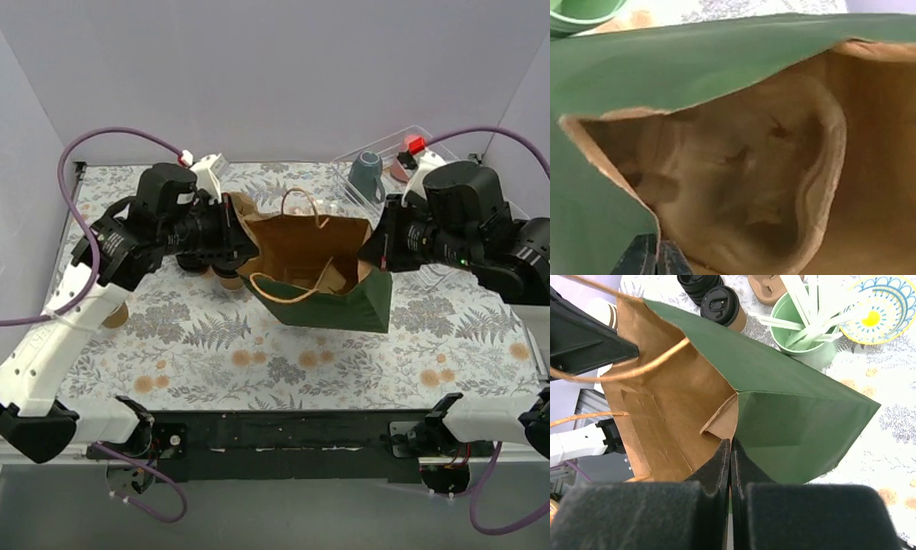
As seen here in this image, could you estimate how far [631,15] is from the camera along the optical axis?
522mm

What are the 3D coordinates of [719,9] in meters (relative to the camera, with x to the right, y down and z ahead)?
(-0.017, -0.141, 0.601)

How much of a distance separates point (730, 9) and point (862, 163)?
0.328 meters

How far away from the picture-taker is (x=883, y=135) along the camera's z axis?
330 millimetres

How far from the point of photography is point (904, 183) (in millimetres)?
323

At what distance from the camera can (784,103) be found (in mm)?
336

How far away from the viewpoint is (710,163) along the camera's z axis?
1.089ft

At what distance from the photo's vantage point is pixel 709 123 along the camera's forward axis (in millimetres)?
336

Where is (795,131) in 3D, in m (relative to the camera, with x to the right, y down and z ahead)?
(0.038, -0.004, 0.339)

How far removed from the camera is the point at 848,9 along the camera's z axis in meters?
0.800

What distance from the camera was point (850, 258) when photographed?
292 mm

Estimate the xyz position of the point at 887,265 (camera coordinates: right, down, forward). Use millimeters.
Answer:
(82, 69, 287)

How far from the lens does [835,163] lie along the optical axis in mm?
320
